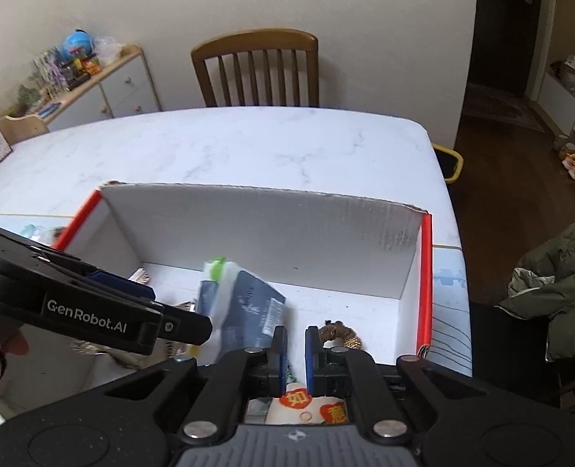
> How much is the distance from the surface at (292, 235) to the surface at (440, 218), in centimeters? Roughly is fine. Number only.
19
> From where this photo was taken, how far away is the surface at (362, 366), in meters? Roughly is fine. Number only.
0.08
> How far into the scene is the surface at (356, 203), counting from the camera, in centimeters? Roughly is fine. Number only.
21
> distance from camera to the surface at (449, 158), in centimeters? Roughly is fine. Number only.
117
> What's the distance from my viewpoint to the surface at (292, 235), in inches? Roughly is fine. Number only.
10
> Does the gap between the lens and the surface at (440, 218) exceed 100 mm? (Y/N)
Y
